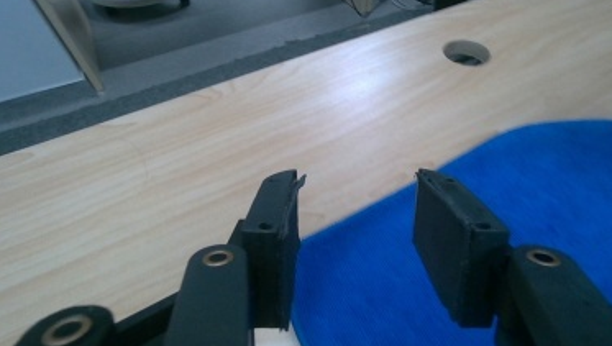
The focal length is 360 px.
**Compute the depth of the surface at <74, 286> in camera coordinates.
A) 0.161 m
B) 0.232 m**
B) 0.232 m

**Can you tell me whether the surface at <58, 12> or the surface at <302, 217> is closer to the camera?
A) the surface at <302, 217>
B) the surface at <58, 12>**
A) the surface at <302, 217>

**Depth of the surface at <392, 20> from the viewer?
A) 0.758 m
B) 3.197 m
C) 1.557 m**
C) 1.557 m

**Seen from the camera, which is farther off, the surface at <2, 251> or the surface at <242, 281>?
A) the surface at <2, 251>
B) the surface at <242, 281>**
A) the surface at <2, 251>

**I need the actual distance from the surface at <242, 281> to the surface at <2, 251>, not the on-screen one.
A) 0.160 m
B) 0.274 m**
B) 0.274 m

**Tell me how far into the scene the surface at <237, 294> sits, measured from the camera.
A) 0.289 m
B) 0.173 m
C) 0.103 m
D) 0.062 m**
D) 0.062 m

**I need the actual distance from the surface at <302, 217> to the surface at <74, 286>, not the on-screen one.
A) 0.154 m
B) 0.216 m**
A) 0.154 m

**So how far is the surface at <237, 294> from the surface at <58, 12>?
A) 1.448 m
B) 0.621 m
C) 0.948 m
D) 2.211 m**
A) 1.448 m

